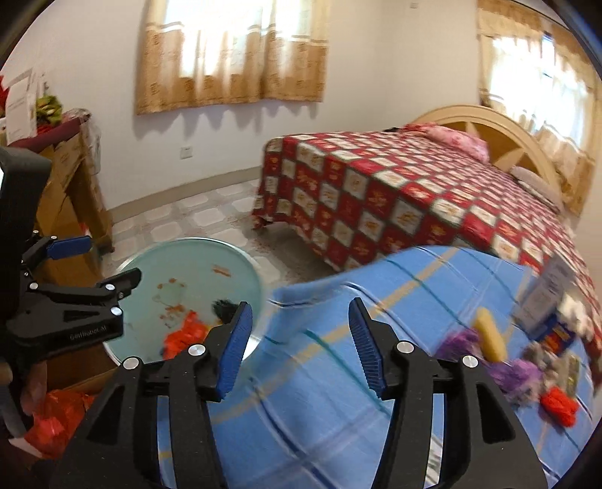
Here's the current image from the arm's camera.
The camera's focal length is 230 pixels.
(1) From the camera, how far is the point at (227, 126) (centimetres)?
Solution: 150.9
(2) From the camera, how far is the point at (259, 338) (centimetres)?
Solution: 21.0
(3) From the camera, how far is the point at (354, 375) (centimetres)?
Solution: 17.2
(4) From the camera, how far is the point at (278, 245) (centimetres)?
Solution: 125.3
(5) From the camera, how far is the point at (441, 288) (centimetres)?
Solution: 26.2
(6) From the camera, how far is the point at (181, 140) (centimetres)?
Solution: 134.2
